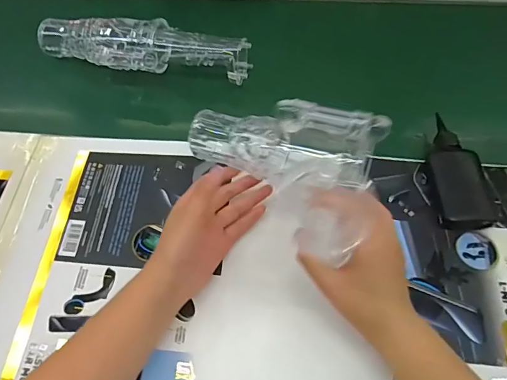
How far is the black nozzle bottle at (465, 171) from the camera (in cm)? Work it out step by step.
Endpoints: (435, 113), (474, 229)
Actual size ≈ 14.0 cm
Size in the image = √((474 - 435)² + (229 - 113)²) = 122 px
Focal length ≈ 410 px
Distance from the camera = focal length · actual size / size in the image = 410 · 14.0 / 122 = 47.0 cm
